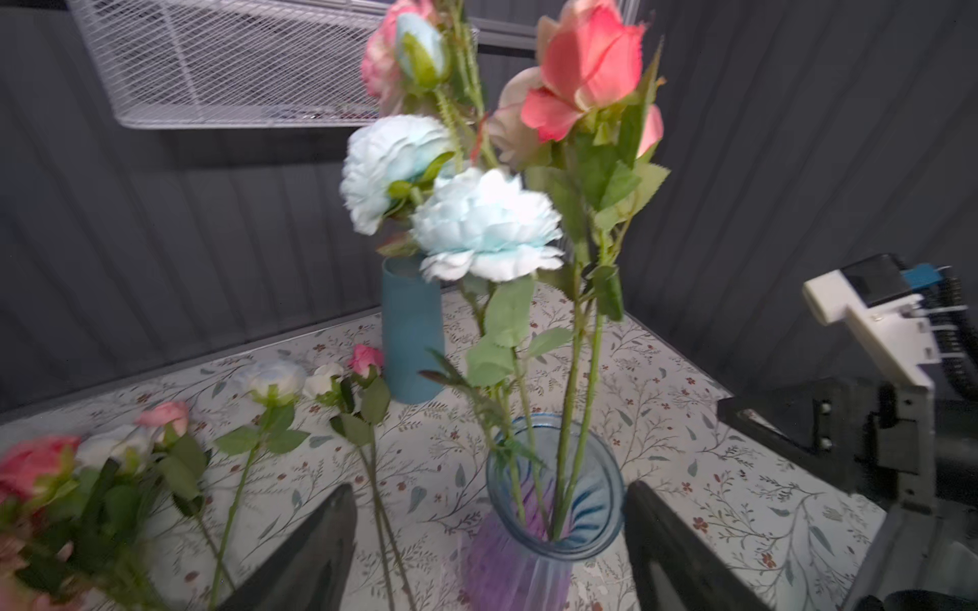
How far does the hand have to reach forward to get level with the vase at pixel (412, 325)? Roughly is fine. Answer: 34cm
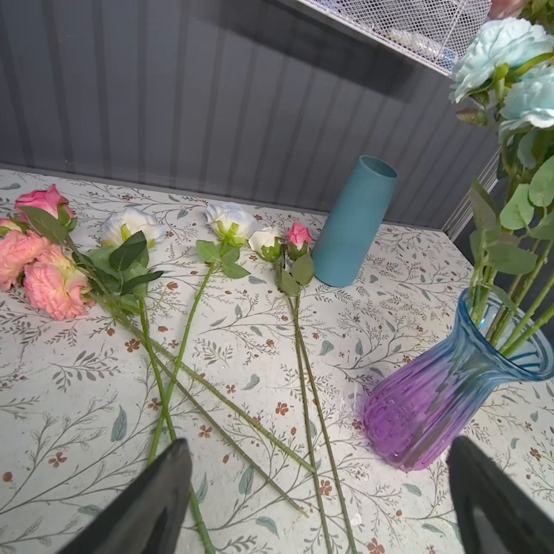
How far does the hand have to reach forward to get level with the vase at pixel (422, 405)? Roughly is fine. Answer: 18cm
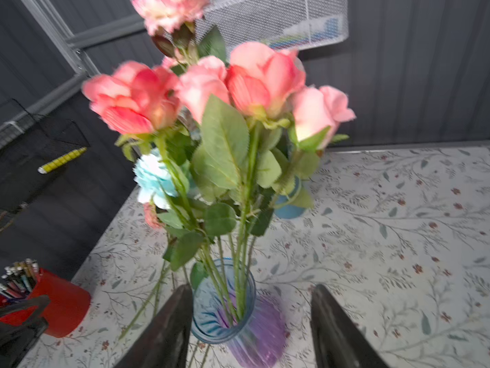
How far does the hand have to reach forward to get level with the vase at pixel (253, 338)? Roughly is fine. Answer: 14cm
